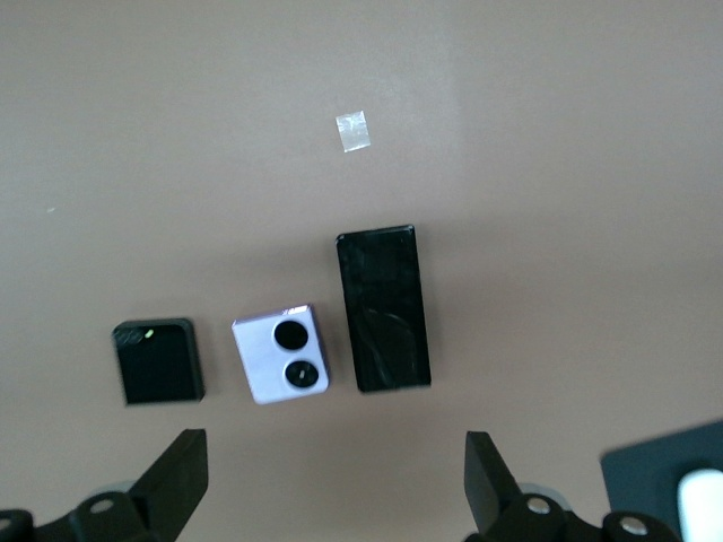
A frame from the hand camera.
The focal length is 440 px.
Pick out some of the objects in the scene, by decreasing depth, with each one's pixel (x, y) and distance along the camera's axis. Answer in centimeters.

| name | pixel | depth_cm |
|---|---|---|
| dark mouse pad | [645, 477] | 46.1 |
| black smartphone | [159, 361] | 41.7 |
| black smartphone | [379, 268] | 39.5 |
| clear tape piece | [353, 130] | 38.4 |

